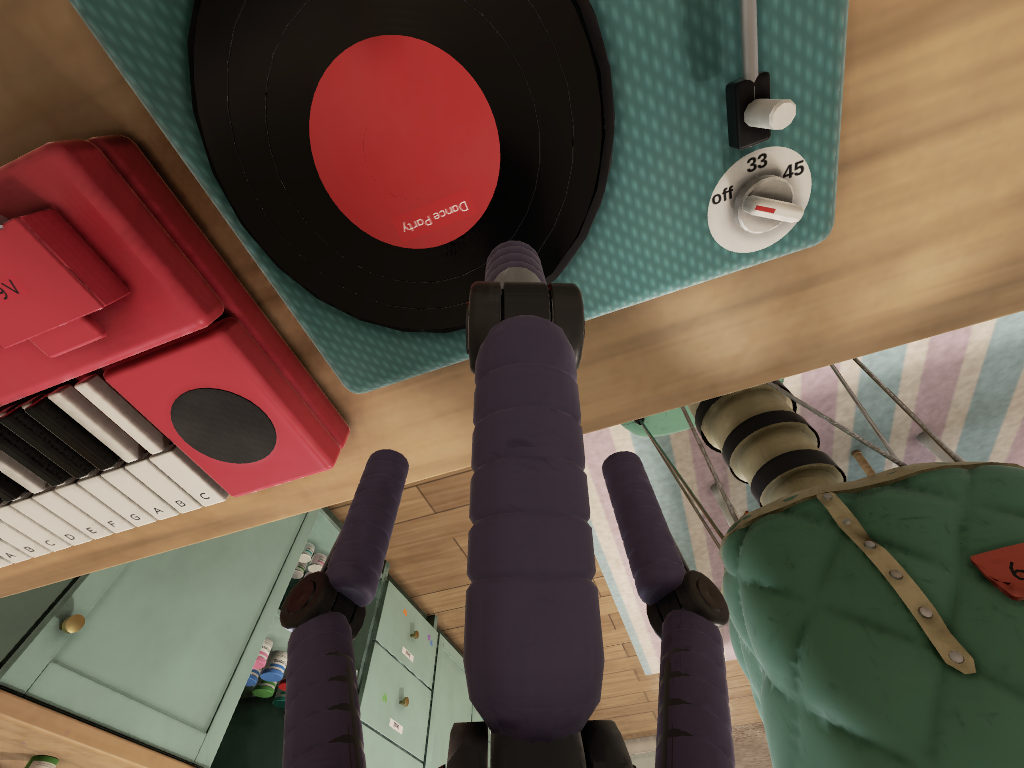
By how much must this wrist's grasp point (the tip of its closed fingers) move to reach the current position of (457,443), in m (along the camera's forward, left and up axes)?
(0.274, 0.050, -0.044)

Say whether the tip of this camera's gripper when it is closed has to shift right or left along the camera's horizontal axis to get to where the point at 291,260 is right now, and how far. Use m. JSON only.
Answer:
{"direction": "left", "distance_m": 0.111}

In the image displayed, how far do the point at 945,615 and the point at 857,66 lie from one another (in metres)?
0.425

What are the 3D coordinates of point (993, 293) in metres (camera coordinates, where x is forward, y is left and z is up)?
(0.331, -0.371, 0.070)

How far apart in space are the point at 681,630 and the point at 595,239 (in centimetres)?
19.5

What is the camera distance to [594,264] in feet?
0.808

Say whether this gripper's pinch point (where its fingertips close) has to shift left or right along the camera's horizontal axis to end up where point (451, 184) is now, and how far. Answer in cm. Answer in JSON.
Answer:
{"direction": "left", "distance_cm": 2.7}

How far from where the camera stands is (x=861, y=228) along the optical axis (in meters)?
0.301

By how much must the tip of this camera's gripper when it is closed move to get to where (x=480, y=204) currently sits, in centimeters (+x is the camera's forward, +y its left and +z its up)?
(7.5, 1.4, 9.8)

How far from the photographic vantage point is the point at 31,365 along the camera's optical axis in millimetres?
278

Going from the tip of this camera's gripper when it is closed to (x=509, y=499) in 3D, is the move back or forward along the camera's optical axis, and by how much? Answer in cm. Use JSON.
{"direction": "back", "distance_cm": 8.6}

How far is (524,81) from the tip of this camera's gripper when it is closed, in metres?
0.146

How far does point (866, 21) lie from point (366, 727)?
1.821 metres

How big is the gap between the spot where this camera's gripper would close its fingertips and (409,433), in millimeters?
284

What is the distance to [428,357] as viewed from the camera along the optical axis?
27.9 centimetres

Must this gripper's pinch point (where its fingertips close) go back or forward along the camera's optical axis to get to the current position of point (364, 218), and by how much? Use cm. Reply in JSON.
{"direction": "forward", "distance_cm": 7.7}

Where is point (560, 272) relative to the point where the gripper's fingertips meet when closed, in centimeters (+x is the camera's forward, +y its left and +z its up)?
(10.5, -2.8, 7.3)

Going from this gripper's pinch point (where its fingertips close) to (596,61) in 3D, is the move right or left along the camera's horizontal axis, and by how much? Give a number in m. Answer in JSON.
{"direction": "right", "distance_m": 0.037}

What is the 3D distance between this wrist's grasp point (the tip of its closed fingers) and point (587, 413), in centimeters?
26.7

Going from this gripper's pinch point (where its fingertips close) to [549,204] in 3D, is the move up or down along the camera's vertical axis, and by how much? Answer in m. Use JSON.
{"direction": "up", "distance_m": 0.098}
